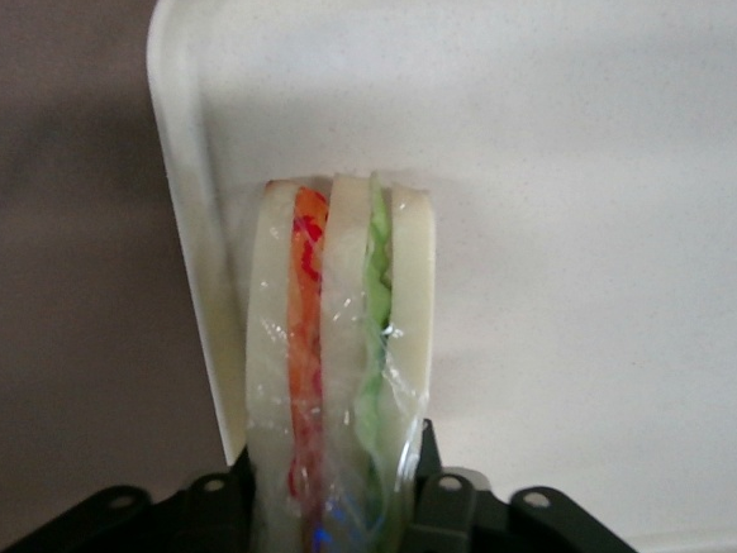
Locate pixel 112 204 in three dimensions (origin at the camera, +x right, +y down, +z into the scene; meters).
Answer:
(-0.081, -0.023, 0.157)

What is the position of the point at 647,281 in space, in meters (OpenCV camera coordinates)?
(0.105, 0.002, 0.181)

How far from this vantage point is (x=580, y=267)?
17.7cm

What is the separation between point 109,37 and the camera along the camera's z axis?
14.0 cm

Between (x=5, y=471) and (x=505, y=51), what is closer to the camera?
(x=505, y=51)

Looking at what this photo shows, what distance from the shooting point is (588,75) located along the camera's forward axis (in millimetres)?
151

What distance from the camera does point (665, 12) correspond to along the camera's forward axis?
14.6 centimetres

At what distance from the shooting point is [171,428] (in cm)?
19.1

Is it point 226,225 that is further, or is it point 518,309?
point 518,309

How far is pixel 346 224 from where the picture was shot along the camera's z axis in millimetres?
131

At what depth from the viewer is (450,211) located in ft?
0.541

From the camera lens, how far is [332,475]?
0.114 metres

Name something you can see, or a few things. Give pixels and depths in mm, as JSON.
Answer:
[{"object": "tray", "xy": [584, 165], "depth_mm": 162}]

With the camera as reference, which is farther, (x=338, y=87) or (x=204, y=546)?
(x=338, y=87)

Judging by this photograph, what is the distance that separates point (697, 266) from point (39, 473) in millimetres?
266

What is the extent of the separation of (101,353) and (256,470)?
0.088 meters

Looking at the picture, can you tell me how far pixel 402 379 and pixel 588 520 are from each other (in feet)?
0.162

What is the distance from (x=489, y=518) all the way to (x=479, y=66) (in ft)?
0.409
